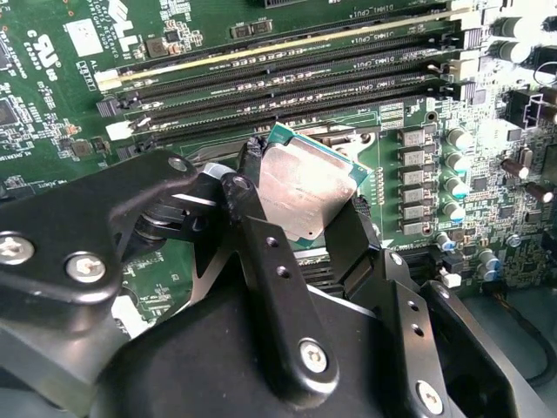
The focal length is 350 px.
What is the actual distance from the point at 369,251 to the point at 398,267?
0.012 metres

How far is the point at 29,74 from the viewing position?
0.501 ft

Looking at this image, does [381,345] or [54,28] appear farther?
[54,28]

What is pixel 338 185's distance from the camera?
5.75 inches

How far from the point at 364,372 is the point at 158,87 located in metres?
0.139

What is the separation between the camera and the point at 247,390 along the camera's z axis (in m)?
0.059

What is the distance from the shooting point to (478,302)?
0.217 metres

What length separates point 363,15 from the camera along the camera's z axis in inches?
5.57

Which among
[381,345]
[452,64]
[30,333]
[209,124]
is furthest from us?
[209,124]

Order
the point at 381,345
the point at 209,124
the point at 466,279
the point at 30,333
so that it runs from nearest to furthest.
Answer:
the point at 30,333 < the point at 381,345 < the point at 209,124 < the point at 466,279

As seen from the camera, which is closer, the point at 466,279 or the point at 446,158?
the point at 446,158

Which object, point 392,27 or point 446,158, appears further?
point 446,158

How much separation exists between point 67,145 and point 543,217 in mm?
257

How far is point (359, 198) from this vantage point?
0.150 metres

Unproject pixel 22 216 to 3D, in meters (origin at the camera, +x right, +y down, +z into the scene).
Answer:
(-0.049, 0.002, 0.065)

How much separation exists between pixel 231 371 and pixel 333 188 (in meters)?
0.099

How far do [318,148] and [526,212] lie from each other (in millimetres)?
133

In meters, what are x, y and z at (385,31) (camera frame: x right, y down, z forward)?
(0.045, -0.073, 0.143)

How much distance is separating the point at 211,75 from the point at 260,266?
0.347 feet

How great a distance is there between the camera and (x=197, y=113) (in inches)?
6.24

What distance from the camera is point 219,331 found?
0.066 meters

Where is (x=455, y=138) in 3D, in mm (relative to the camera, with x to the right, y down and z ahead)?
(84, -32, 162)

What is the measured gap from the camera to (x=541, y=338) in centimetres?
18.4
